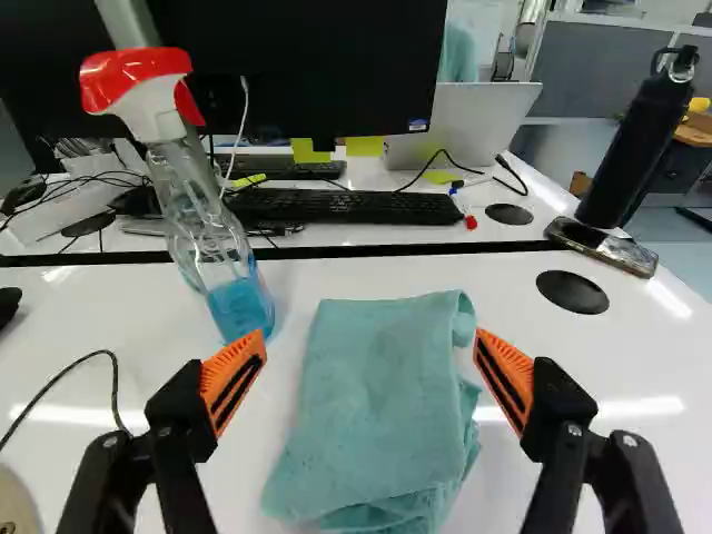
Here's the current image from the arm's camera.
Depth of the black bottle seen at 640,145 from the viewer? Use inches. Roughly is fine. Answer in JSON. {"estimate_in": 16}
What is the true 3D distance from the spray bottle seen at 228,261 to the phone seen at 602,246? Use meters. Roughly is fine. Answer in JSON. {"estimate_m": 0.56}
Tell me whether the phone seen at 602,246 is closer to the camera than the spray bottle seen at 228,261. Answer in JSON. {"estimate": false}
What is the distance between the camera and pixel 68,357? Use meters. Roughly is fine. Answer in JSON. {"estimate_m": 0.29}
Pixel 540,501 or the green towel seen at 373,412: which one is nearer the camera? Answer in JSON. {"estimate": "pixel 540,501"}
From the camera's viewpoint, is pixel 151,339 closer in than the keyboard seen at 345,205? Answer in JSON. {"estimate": true}
